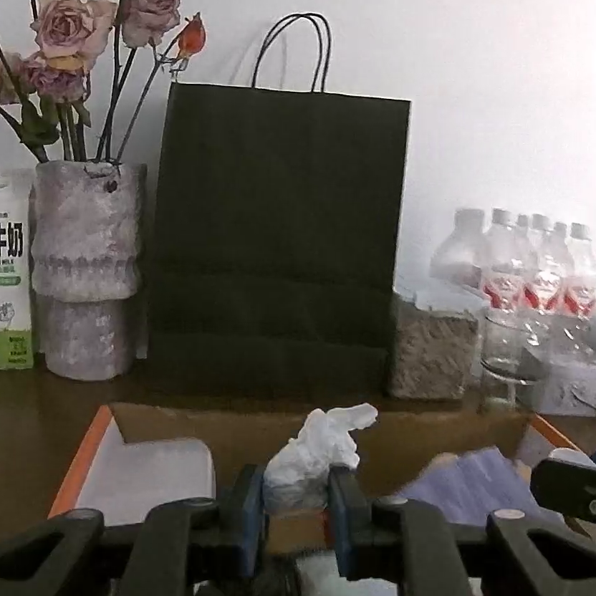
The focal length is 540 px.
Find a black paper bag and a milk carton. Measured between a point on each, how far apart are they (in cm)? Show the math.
Black paper bag: at (280, 254), depth: about 54.6 cm
Milk carton: at (2, 283), depth: about 55.0 cm
Gap in the image plane: about 32.4 cm
Depth gap = 55.0 - 54.6 = 0.4 cm
Straight-line distance = sqrt(gap in the image plane^2 + depth gap^2) = sqrt(32.4^2 + 0.4^2) = 32.4 cm
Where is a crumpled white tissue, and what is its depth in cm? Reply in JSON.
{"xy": [319, 448], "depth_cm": 14.8}
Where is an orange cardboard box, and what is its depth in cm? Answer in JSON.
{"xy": [87, 455], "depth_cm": 29.4}
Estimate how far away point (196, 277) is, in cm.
54.9
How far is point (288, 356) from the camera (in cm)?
57.4
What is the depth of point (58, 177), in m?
0.50
